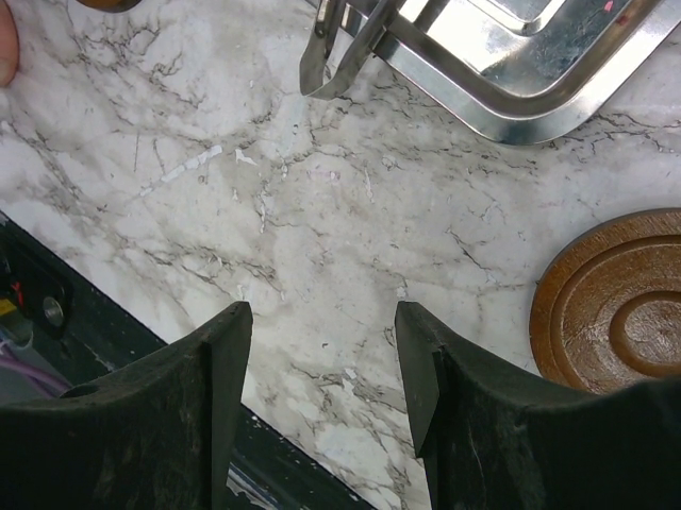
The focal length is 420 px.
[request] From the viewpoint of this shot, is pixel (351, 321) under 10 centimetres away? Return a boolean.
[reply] False
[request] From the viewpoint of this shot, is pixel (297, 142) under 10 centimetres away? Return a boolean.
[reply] False
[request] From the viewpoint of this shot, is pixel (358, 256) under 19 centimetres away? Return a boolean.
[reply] False
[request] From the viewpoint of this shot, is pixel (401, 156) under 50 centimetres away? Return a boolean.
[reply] True
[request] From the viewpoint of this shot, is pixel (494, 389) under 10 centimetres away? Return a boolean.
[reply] True
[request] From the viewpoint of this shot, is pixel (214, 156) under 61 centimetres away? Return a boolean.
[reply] True
